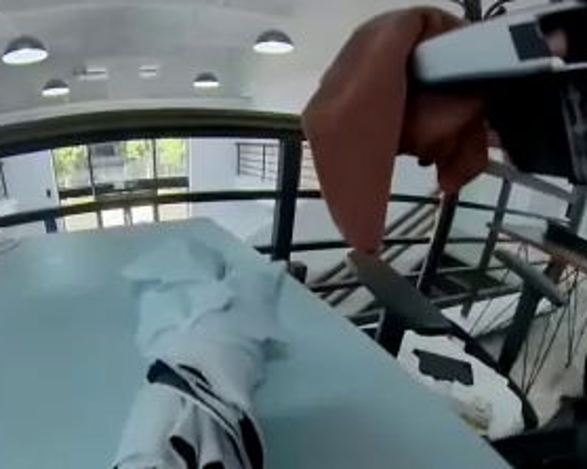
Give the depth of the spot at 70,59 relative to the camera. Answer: The camera depth at the spot at 70,59 is 16.3 feet.
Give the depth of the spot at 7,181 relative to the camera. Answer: The camera depth at the spot at 7,181 is 16.5 feet.
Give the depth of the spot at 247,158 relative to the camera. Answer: The camera depth at the spot at 247,158 is 19.9 feet.
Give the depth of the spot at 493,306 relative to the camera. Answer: The camera depth at the spot at 493,306 is 6.1 feet.
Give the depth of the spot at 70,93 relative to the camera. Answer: The camera depth at the spot at 70,93 is 17.3 feet.
